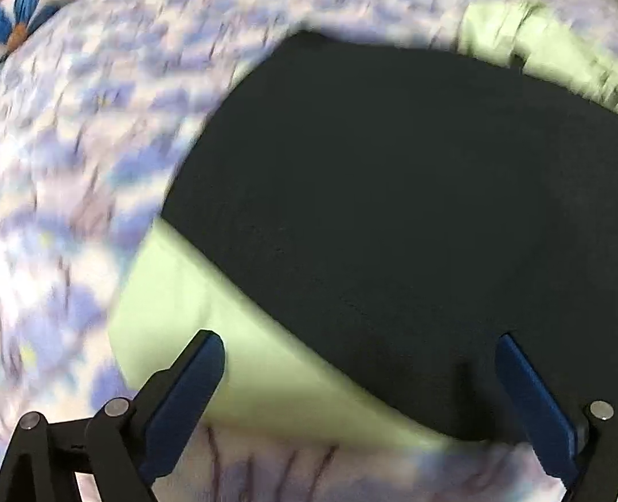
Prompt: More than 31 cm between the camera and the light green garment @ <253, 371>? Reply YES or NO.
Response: NO.

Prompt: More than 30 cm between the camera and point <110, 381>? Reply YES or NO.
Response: NO.

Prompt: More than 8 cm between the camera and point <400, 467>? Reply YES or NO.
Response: YES.

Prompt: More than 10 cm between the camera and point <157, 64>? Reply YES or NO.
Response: YES.

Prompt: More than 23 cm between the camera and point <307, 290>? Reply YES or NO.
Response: NO.

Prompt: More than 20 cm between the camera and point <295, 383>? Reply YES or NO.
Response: NO.

